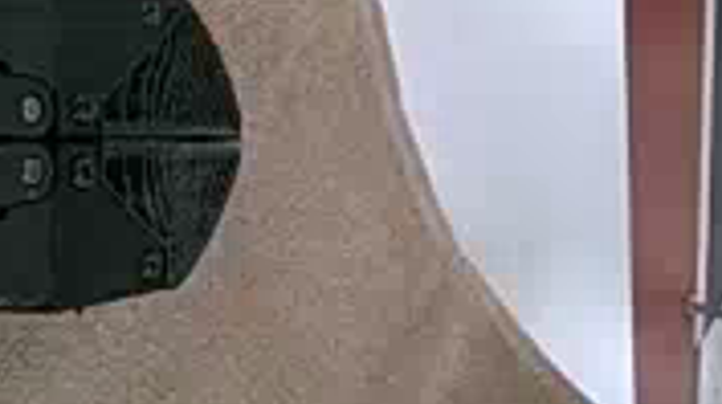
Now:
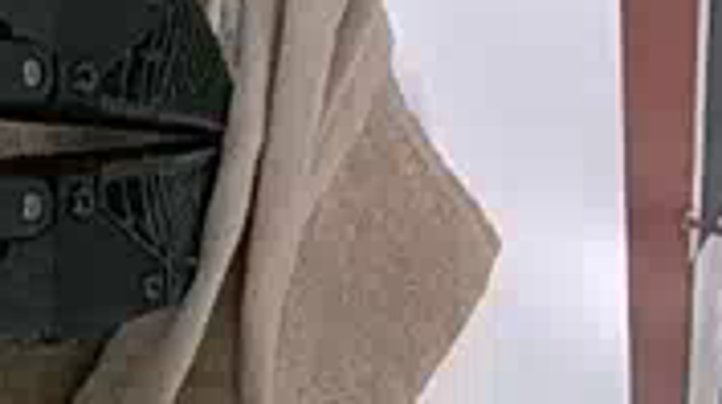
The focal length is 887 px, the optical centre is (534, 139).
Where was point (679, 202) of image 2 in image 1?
[684, 284]
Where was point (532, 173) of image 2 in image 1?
[532, 290]
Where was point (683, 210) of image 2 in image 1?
[688, 293]
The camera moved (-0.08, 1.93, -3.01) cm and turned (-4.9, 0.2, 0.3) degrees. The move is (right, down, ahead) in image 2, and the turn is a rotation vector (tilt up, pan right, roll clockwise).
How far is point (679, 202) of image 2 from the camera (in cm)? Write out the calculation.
Same point in image 1: (684, 284)
Lens distortion: small
Corrected for the turn = (684, 284) rotated by (4.9, -0.2, -0.3) degrees = (680, 206)
Shift in y = 206 - 202 = 4 px, too small to triangulate
Depth by eye ≈ 359.5 cm
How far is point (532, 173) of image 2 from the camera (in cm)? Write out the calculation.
Same point in image 1: (532, 290)
Lens distortion: small
Corrected for the turn = (532, 290) rotated by (4.9, -0.2, -0.3) degrees = (530, 213)
Shift in y = 213 - 173 = 40 px
Pixels from centre = 213 - 139 = 74 px
Depth = (focal length · move down - pixels from centre · move ahead) / shift = (887 · 1.93 - 74 · (-3.01)) / 40 = (1711.91 - (-222.74)) / 40 = 1934.65 / 40 = 48.4 cm
